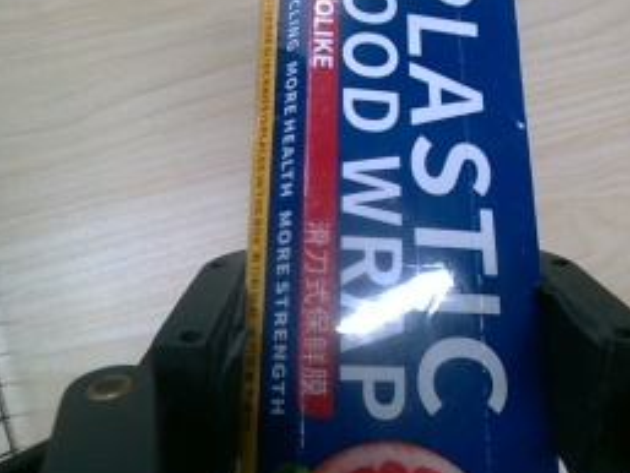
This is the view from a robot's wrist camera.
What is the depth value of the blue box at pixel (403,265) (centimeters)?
Estimated at 8.4cm.

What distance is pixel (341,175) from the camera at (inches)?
The camera is 3.4in from pixel (341,175).

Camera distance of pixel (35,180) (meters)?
It's roughly 0.237m from the lens.

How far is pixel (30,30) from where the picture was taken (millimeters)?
248mm from the camera.

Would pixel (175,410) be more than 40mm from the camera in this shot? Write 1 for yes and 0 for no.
1

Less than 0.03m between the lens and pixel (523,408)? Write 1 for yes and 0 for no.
0

